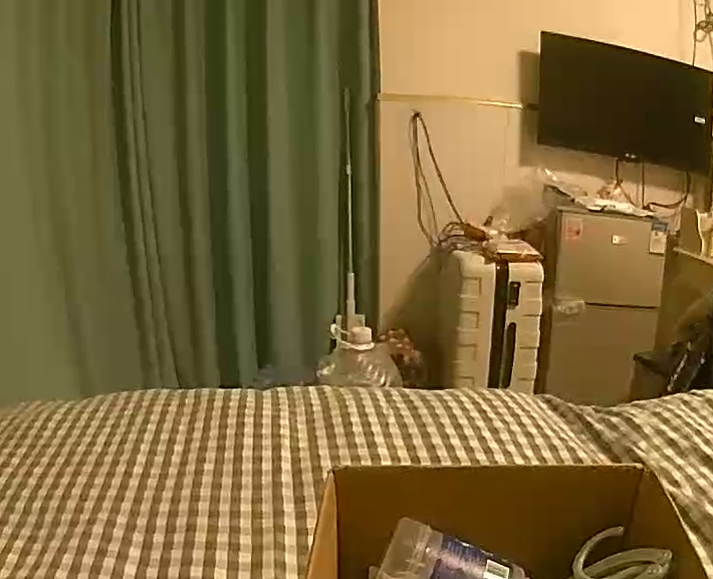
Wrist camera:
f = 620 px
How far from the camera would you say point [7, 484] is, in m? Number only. 0.53
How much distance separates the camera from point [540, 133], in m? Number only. 2.16
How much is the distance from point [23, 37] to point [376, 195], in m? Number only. 1.32
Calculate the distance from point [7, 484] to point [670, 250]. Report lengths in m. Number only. 2.25
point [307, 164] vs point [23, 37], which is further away point [307, 164]
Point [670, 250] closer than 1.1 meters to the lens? No.
